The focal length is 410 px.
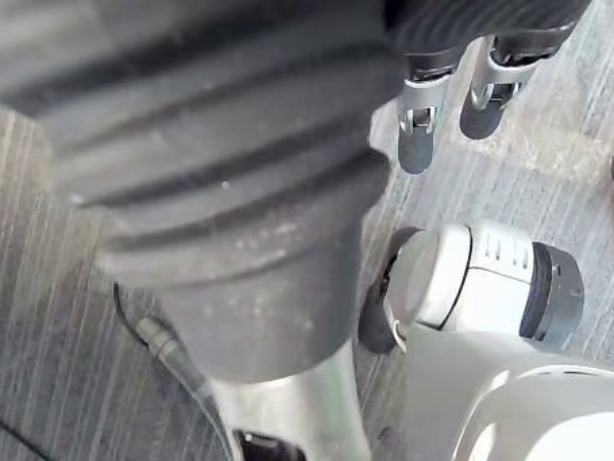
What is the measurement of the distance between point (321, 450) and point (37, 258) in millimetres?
753

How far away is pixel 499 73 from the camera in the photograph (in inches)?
6.19

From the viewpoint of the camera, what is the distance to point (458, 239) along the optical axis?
277mm

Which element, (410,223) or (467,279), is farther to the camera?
(410,223)

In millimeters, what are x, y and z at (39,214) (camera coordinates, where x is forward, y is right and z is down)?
(656, -445, -27)

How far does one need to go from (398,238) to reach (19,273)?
630 mm

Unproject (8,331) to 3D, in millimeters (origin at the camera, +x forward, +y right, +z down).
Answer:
(679, -524, 178)

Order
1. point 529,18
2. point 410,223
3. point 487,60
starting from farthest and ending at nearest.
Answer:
point 410,223, point 487,60, point 529,18

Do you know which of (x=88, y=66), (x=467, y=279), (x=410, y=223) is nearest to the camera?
(x=88, y=66)

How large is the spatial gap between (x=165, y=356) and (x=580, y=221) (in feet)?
2.033

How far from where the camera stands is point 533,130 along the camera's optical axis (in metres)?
0.564

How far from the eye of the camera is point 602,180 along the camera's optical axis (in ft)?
1.867

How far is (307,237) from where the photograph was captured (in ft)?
0.182

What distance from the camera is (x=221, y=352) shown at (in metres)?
0.061

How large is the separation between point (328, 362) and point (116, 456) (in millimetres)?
783

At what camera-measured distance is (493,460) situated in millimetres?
132

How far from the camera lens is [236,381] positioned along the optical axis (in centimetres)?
6.3

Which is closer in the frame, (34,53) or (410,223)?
(34,53)

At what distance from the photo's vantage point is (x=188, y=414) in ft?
2.121

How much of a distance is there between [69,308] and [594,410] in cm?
73.0

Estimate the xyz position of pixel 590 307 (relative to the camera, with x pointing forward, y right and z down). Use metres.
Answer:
(0.585, 0.393, 0.108)

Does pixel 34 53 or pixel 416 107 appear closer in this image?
pixel 34 53

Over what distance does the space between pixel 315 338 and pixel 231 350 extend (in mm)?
13
